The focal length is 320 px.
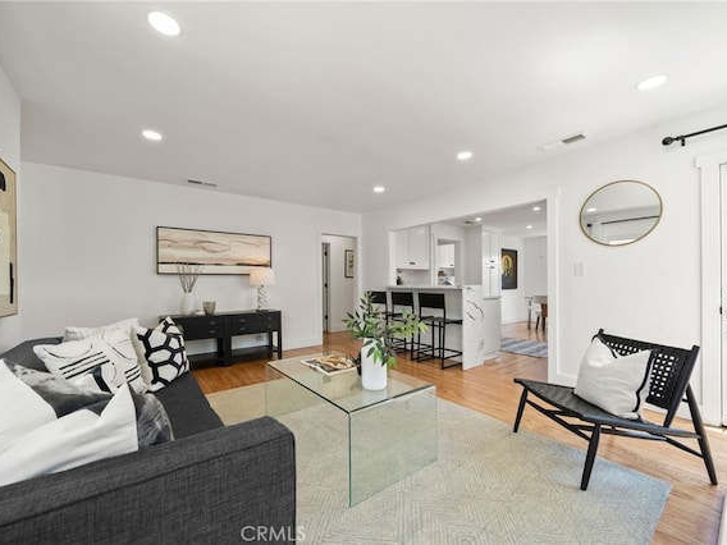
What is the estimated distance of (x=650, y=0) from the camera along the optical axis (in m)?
1.46

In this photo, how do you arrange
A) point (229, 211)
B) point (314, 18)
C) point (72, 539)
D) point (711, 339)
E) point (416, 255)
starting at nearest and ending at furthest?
1. point (72, 539)
2. point (314, 18)
3. point (711, 339)
4. point (229, 211)
5. point (416, 255)

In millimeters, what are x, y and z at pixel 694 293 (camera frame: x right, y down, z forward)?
(2563, 164, 2488)

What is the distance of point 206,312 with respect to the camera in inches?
164

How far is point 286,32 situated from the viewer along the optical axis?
1611 mm

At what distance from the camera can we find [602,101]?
2.28 meters

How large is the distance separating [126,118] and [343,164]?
191 centimetres

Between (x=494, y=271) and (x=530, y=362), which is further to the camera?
(x=494, y=271)

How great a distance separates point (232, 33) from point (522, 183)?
312 cm

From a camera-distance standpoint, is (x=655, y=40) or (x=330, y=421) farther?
(x=330, y=421)

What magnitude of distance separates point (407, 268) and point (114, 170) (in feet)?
14.4

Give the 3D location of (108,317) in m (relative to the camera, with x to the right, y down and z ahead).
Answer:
(-3.04, 0.54, 3.79)

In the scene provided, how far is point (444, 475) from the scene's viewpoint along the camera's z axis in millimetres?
1796

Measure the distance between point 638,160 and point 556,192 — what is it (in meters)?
0.66

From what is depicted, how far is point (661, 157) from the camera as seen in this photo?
2.65m

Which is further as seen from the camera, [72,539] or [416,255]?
[416,255]

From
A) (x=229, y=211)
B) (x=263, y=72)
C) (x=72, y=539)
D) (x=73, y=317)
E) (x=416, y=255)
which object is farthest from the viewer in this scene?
(x=416, y=255)

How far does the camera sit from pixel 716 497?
5.36 ft

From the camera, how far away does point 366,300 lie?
2305mm

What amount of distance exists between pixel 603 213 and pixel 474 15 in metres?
2.32

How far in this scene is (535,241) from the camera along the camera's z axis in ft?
27.2

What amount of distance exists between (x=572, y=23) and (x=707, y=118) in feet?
5.85

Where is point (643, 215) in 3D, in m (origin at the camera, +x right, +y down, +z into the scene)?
(2.39, -0.49, 2.75)
